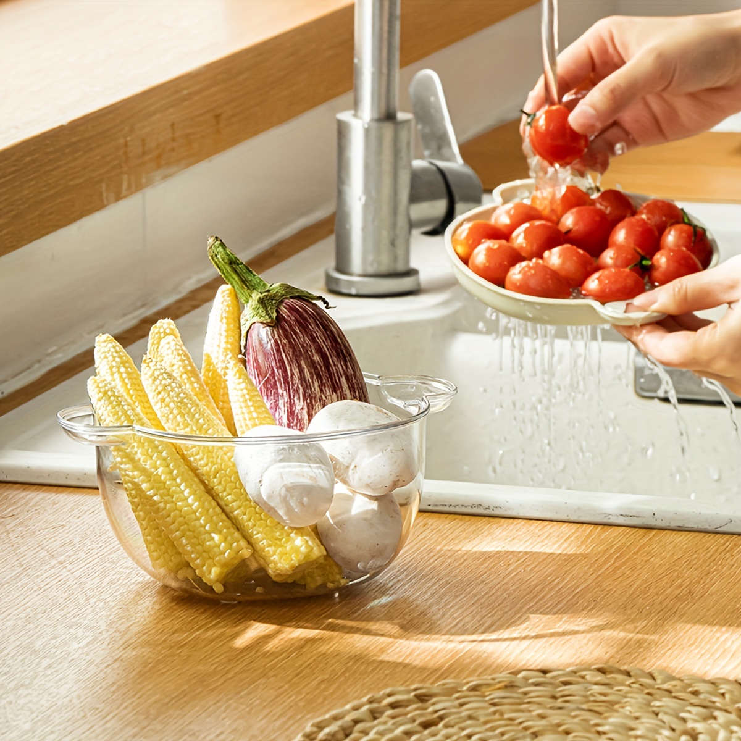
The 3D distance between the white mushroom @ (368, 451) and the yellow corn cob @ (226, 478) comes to 6.9 cm.
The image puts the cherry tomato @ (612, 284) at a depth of 111.6 cm.
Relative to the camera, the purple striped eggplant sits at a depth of 85.8 cm.
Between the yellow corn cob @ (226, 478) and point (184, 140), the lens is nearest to the yellow corn cob @ (226, 478).
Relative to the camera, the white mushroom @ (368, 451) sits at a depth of 81.3 cm.
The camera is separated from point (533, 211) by 121.0 cm.
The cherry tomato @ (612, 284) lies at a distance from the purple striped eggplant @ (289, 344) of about 32.5 cm.
